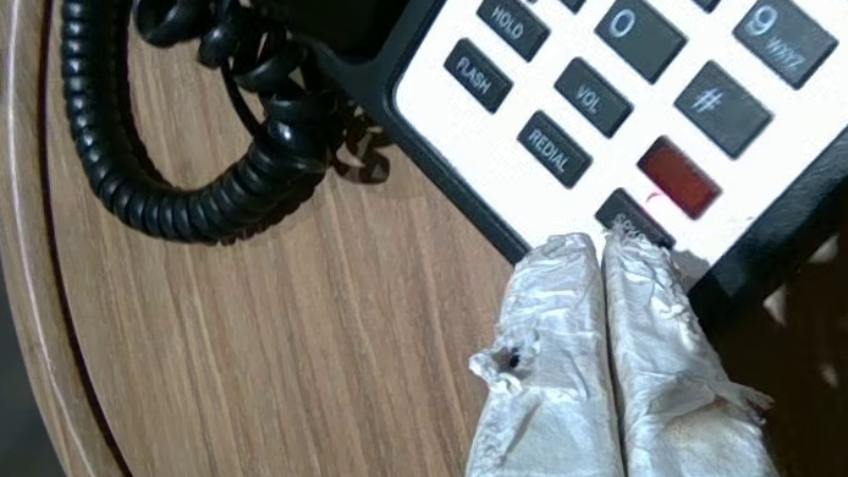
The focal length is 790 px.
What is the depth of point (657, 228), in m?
0.146
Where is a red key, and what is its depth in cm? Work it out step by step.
Pixel: (682, 176)
Opposite edges: (649, 150), (709, 207)
Apparent span = √((709 - 649)² + (207 - 150)²) = 83 px
Real span ≈ 1.5 cm
Depth = focal length · real span / apparent span = 790 · 1.5 / 83 = 14.3 cm
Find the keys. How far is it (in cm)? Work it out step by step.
Pixel: (654, 47)
Opposite edges: (611, 9), (669, 62)
Apparent span = √((669 - 611)² + (62 - 9)²) = 79 px
Real span ≈ 1.4 cm
Depth = focal length · real span / apparent span = 790 · 1.4 / 79 = 14.0 cm
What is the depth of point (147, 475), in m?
0.255
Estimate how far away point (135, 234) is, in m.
0.246
